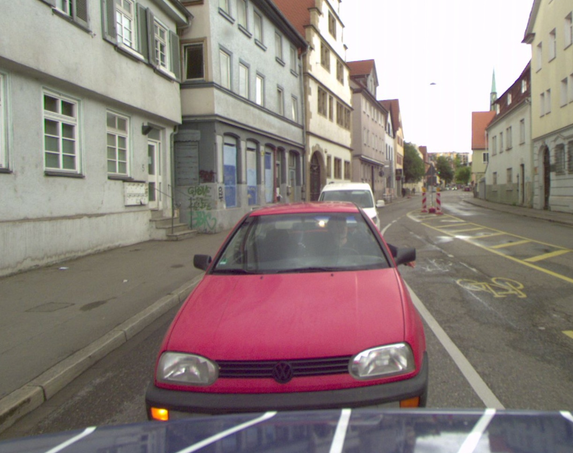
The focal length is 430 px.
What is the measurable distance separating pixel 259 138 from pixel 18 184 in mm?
10761

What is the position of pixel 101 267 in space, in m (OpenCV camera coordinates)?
(-3.65, 0.80, 9.40)

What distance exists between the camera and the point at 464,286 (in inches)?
268

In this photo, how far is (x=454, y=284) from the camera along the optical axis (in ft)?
22.9

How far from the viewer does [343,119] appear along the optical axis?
31220 millimetres

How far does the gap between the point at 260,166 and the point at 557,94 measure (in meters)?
16.4

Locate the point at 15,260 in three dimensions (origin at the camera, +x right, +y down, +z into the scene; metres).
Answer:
(-4.49, 0.54, 8.04)

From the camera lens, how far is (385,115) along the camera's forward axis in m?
46.1

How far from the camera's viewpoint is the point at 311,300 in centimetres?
302

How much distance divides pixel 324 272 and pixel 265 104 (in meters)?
15.7

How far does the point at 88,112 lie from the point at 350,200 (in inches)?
281

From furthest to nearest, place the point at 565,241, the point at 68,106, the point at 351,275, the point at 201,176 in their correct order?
the point at 201,176, the point at 565,241, the point at 68,106, the point at 351,275

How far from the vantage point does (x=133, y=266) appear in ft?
31.1

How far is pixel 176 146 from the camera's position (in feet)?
49.3

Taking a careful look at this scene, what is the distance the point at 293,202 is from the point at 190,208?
8942 mm

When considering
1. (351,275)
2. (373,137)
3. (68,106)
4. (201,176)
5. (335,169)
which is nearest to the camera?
(351,275)

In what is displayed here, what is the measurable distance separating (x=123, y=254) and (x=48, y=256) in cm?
224

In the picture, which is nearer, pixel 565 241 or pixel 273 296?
pixel 273 296

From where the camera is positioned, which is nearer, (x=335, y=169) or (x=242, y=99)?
(x=242, y=99)

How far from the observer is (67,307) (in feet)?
21.2

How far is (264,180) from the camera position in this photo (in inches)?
726

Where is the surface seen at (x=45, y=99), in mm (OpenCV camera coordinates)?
(-4558, -2493, 8862)

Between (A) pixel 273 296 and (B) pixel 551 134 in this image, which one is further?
(B) pixel 551 134
